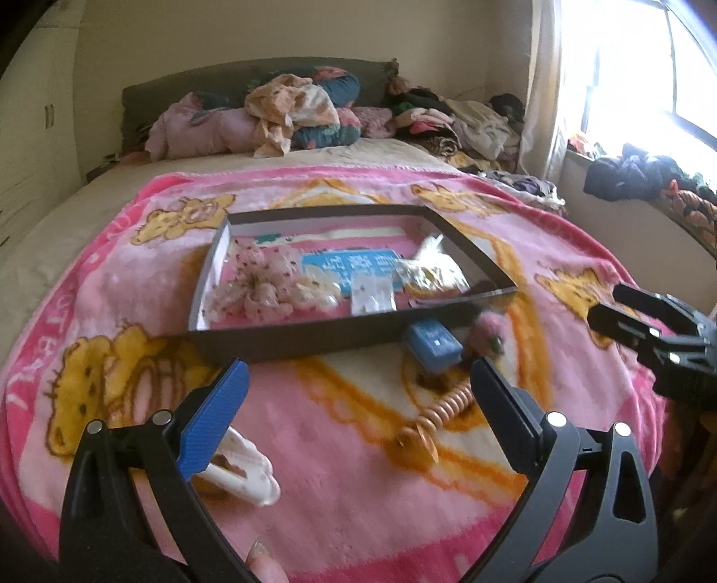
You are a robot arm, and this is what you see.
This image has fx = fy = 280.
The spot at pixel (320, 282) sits 24.6 cm from the camera.
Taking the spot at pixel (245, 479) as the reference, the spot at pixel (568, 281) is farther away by 22.9 cm.
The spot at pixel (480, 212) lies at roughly 52.8 cm from the camera.
